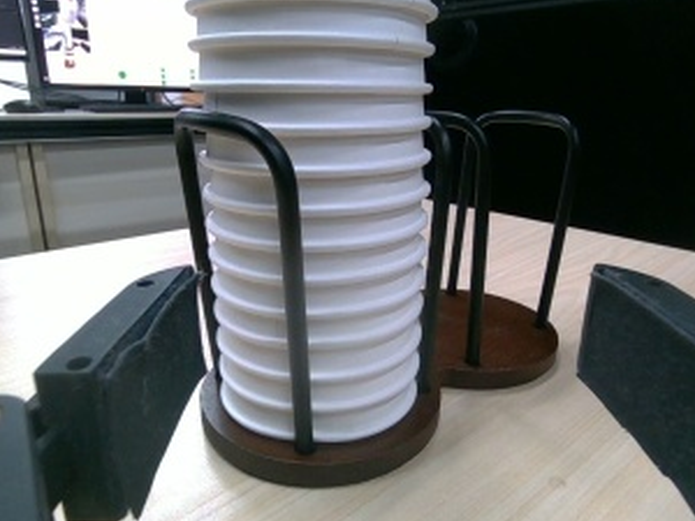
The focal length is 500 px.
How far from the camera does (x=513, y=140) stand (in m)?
1.185

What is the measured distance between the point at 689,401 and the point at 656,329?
0.012 metres

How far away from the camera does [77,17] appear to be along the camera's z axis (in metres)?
1.518

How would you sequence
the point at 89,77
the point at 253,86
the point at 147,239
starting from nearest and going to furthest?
the point at 253,86 < the point at 147,239 < the point at 89,77

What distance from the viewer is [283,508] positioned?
17.4 centimetres

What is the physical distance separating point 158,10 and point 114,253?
1.525m

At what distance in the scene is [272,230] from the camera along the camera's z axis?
0.164 meters

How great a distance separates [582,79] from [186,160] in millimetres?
1085

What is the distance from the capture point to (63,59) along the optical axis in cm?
152.3

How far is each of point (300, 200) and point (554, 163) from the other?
3.508 feet

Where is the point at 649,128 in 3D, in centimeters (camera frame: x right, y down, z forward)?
(57.1, -24.9, 95.1)

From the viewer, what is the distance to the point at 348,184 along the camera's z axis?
0.526 feet

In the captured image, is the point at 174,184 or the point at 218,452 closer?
the point at 218,452

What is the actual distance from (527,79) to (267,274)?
1.182 m

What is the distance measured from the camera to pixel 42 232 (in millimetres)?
1331

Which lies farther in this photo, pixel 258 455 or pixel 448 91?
pixel 448 91

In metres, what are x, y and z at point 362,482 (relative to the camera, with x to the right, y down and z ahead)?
(0.006, 0.083, 0.186)

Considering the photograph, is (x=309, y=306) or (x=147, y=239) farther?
(x=147, y=239)

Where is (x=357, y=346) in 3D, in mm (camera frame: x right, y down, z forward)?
(4, 30, 179)

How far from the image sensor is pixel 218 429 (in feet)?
0.640

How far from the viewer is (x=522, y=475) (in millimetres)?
192

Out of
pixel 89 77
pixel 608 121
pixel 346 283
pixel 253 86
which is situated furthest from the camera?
pixel 89 77

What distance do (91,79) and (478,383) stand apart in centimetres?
172.6
